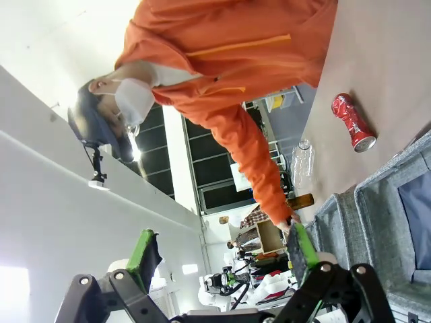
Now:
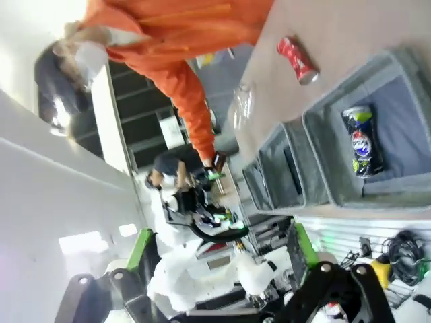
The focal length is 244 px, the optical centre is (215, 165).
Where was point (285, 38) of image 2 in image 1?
[341, 97]
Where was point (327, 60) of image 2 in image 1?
[384, 125]
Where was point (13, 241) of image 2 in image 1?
[67, 267]
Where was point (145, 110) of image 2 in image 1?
[217, 152]
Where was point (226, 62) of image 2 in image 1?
[295, 106]
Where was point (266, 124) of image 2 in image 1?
[326, 186]
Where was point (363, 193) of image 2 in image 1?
[413, 279]
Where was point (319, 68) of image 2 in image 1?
[377, 133]
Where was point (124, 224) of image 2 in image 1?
[187, 263]
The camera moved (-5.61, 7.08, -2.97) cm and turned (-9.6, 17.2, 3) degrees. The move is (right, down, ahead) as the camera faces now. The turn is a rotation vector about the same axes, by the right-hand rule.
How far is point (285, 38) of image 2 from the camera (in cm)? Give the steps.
In image 1: (341, 97)
Lens distortion: too large to triangulate
Depth by eye ≈ 51.2 cm
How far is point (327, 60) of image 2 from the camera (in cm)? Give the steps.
In image 1: (384, 125)
Lens distortion: too large to triangulate
Depth by eye ≈ 44.9 cm
